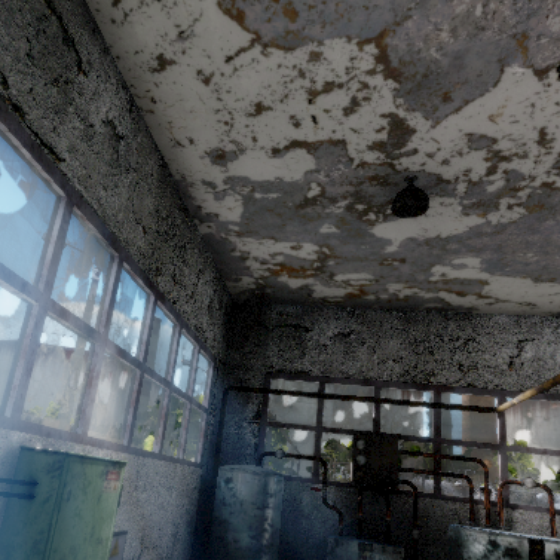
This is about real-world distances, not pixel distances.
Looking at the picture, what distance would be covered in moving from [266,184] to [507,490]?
810 cm

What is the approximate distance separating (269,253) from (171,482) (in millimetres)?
4800

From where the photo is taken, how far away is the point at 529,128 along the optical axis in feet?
20.9

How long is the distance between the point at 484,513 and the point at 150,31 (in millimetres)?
10476

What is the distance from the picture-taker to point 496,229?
8.45m

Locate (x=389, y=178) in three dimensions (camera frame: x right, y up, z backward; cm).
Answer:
(155, 142, -740)

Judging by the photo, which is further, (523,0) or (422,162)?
(422,162)

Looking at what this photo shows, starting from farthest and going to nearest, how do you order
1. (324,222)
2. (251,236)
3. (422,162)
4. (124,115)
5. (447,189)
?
1. (251,236)
2. (324,222)
3. (447,189)
4. (422,162)
5. (124,115)

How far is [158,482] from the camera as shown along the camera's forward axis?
23.7 ft

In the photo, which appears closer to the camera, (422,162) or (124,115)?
(124,115)

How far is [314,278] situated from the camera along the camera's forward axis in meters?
10.7

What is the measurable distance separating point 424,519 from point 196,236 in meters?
7.54

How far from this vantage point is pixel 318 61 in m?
5.61

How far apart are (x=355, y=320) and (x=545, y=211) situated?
504 centimetres

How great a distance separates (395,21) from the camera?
516cm

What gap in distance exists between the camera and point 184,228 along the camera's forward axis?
8.32 metres

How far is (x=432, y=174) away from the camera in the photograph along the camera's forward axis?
7256mm

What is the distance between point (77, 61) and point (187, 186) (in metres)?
3.11

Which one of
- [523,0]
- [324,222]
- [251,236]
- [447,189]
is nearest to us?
[523,0]

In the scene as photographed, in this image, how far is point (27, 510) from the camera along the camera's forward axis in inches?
143

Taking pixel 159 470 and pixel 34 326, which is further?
pixel 159 470

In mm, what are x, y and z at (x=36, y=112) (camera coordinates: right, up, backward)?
(-2178, 1470, -4201)

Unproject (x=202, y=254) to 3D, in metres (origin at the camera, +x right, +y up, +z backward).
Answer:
(-1.58, 0.46, -9.44)
